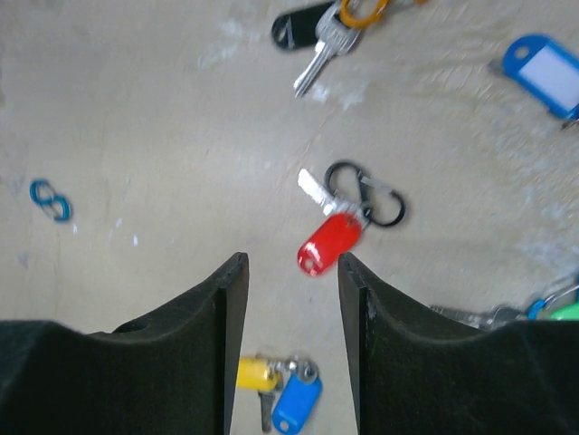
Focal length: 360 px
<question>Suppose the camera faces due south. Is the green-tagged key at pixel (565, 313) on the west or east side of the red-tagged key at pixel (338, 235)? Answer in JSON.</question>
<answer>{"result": "west"}</answer>
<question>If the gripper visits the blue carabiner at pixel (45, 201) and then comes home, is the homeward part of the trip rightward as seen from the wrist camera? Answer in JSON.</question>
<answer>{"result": "yes"}</answer>
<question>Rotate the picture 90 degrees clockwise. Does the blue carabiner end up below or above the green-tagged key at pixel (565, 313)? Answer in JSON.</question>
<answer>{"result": "above"}</answer>
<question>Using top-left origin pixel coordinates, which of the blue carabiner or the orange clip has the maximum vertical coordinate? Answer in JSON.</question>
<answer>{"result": "the blue carabiner"}</answer>
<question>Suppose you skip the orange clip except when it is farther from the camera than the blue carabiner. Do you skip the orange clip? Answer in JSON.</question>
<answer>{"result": "yes"}</answer>
